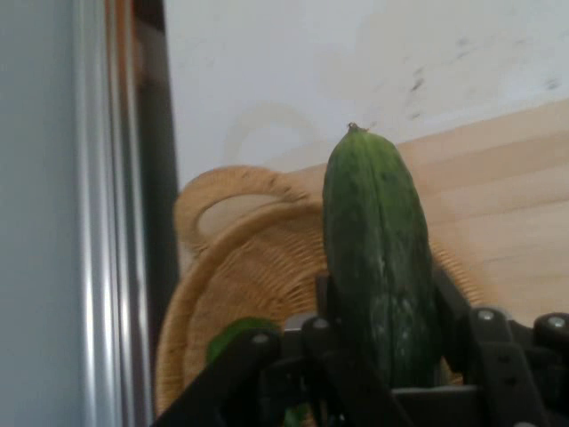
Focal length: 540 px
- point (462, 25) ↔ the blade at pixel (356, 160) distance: Blade not found.
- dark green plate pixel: No dark green plate in this image.
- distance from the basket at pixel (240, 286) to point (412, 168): 17 cm.
